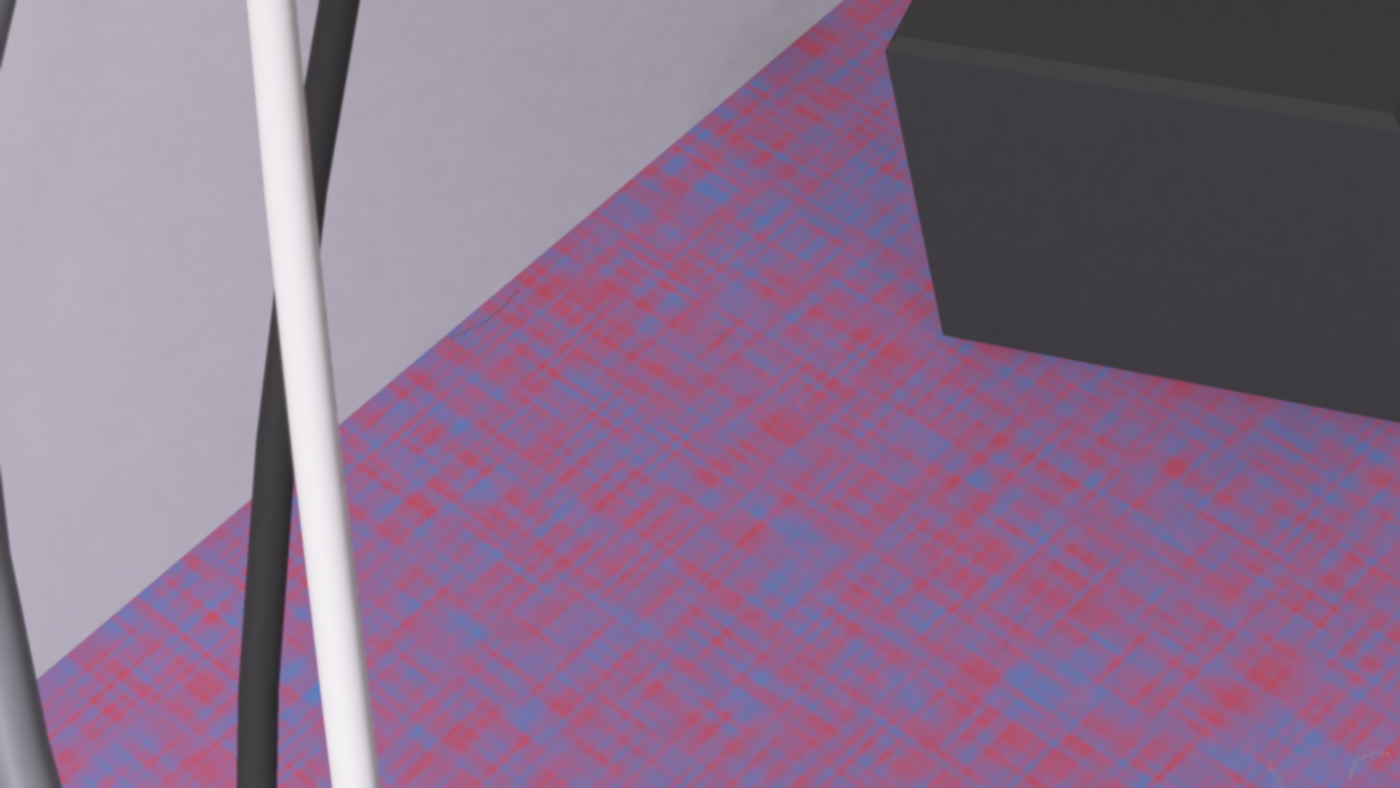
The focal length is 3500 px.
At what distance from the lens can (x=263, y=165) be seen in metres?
0.391

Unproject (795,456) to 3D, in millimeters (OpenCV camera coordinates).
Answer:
(18, 11, 642)

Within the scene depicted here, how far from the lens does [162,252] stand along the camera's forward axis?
615 millimetres

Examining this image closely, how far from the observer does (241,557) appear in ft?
2.138

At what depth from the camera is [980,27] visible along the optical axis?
1.953 ft

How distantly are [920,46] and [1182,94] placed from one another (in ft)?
0.154

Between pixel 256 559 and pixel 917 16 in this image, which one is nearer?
pixel 256 559

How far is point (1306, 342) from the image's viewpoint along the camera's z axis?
24.10 inches

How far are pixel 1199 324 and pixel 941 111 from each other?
0.061 meters

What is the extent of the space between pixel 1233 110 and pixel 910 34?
5.8cm

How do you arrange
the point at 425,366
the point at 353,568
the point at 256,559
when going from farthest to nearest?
1. the point at 425,366
2. the point at 256,559
3. the point at 353,568

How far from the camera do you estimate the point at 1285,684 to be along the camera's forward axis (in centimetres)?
58.9

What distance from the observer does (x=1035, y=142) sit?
1.972 feet

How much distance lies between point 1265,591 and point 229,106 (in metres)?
0.198

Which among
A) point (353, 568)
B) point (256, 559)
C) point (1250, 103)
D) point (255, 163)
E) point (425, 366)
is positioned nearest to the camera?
point (353, 568)

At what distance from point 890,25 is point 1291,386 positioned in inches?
5.31

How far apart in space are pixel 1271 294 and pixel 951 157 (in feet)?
0.198

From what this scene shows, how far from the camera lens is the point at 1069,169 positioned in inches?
23.73

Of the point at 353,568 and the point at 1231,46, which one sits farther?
the point at 1231,46

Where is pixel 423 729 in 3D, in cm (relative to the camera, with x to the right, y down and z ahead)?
(-4.9, 5.9, 61.7)

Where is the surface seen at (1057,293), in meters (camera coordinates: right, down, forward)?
(0.064, -0.018, 0.630)

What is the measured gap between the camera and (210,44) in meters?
0.600
